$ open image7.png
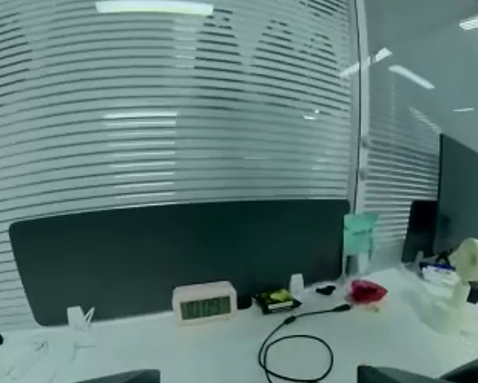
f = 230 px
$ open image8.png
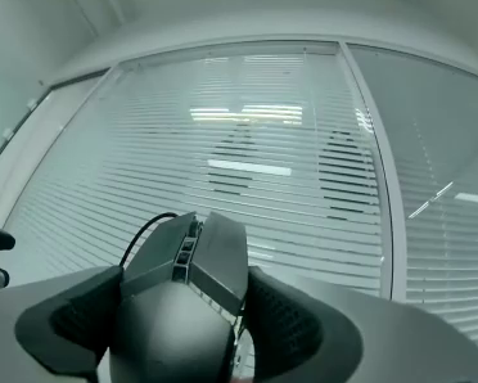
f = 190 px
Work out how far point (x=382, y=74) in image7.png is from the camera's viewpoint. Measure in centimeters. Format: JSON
{"answer_cm": 71.3}
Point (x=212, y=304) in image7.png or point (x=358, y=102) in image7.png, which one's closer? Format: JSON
{"answer": "point (x=212, y=304) in image7.png"}
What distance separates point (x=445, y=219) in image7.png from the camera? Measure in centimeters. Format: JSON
{"answer_cm": 60.5}
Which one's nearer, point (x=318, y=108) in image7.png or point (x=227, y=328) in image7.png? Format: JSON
{"answer": "point (x=227, y=328) in image7.png"}
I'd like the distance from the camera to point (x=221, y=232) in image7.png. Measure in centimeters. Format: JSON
{"answer_cm": 53.1}
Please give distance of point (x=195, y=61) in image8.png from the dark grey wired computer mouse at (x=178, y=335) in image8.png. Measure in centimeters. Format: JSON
{"answer_cm": 116.0}
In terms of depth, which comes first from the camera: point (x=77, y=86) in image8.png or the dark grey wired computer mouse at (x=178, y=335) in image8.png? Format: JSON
{"answer": "dark grey wired computer mouse at (x=178, y=335) in image8.png"}
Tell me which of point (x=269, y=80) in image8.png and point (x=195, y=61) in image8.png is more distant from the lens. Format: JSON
{"answer": "point (x=195, y=61) in image8.png"}
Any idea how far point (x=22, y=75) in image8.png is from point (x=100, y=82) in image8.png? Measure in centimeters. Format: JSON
{"answer_cm": 118.1}
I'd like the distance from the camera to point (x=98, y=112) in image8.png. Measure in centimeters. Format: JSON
{"answer_cm": 77.9}
